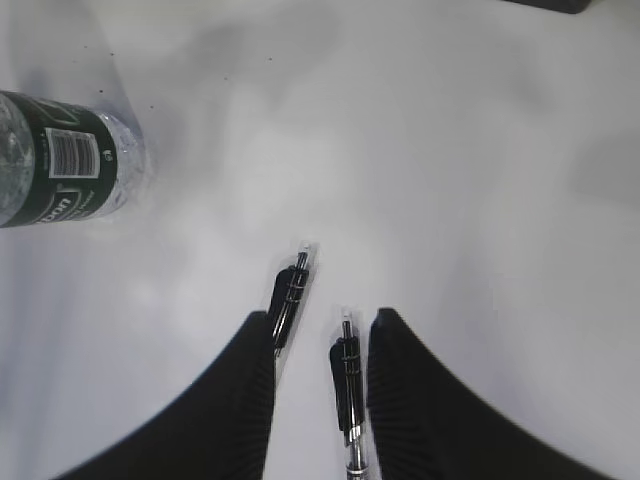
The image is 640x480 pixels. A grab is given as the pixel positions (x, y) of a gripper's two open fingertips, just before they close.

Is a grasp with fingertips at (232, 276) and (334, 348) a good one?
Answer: No

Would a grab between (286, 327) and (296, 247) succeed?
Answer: No

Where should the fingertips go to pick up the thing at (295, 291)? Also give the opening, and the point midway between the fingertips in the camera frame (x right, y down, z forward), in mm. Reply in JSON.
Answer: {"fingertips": [[256, 283], [321, 307]], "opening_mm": 38, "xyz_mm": [-18, 40, 262]}

